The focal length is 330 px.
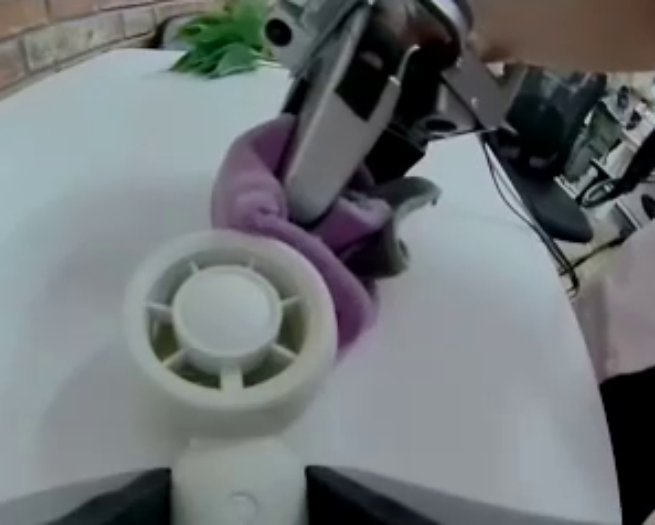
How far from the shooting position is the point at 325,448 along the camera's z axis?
119mm

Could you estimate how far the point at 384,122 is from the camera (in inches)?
5.57

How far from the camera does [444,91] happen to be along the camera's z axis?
6.76 inches

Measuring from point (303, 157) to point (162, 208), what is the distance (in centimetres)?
10.9

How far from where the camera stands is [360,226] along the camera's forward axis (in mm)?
149

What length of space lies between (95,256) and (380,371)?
159 millimetres

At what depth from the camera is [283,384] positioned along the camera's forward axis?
0.287 feet

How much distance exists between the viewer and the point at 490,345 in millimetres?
184

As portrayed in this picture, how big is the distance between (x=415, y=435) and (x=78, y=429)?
14.0cm

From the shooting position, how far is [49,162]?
0.649 ft

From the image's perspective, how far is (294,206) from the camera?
136 millimetres

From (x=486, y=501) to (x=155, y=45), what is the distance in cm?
80.1

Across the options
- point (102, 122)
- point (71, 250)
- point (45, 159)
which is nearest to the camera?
point (71, 250)

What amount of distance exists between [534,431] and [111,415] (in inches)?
7.91

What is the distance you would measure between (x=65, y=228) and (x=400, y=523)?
213 millimetres

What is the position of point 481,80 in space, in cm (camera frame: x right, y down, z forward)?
(8.6, -9.8, 17.3)

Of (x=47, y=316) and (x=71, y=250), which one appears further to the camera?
(x=71, y=250)

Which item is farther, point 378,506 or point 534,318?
point 534,318

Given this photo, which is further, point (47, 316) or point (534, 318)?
point (534, 318)

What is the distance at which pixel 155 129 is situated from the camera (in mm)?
261

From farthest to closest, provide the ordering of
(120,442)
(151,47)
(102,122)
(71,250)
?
(151,47) > (102,122) > (71,250) > (120,442)

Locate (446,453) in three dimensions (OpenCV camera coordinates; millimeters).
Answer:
(56, 80, 132)

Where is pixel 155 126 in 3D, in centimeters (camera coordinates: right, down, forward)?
(-14.7, -12.8, 26.4)
